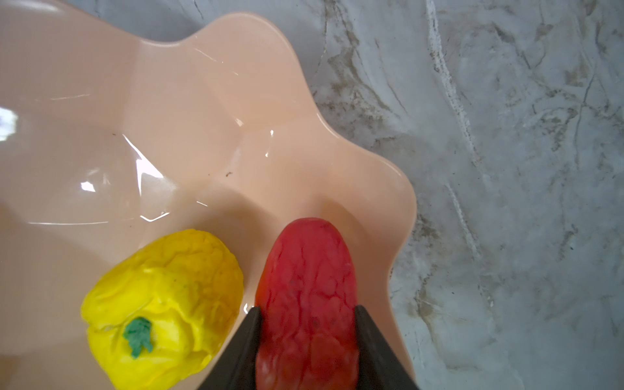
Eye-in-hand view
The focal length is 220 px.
> Report the depth value at point (206, 340). [cm]
10.2 cm
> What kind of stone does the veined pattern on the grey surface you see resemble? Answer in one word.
Marble
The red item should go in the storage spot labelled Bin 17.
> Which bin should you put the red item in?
Bin 17
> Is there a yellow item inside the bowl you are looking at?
Yes, there is.
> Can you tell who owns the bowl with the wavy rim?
Can't tell from the photo.
